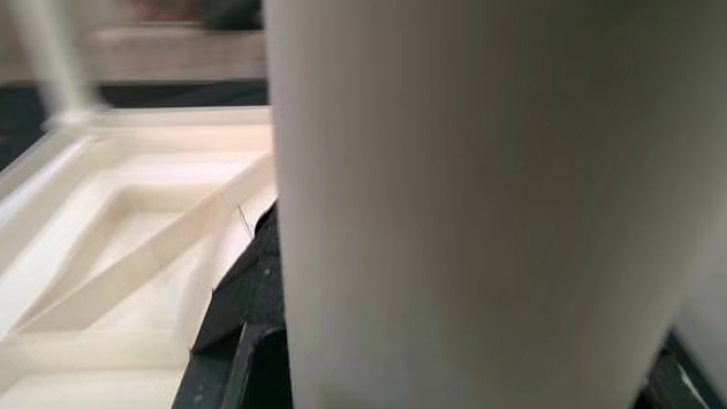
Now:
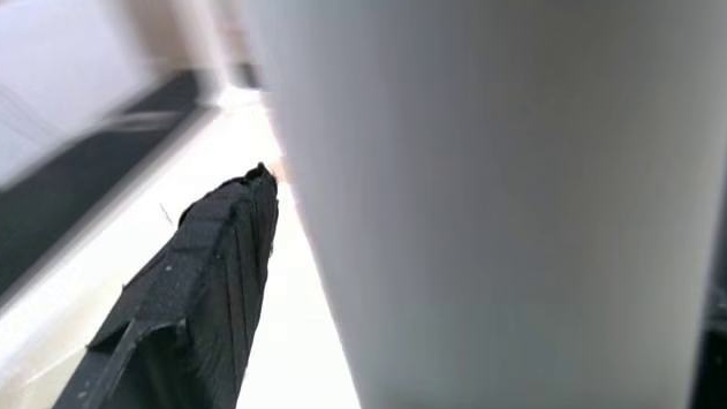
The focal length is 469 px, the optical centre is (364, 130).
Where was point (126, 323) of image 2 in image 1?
on the gripper
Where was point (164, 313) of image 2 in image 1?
on the gripper
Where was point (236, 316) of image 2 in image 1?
on the gripper
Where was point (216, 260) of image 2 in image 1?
on the gripper
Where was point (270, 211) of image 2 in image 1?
on the gripper
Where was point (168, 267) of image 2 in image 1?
on the gripper
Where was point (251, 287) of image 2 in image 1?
on the gripper
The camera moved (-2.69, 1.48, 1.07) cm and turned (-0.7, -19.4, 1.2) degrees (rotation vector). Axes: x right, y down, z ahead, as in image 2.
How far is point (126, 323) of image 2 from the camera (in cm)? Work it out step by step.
Same point in image 1: it moves with the camera, so can't triangulate
Depth by eye ≈ 6.0 cm
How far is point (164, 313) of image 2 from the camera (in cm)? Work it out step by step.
Same point in image 1: it moves with the camera, so can't triangulate
Depth by eye ≈ 5.9 cm
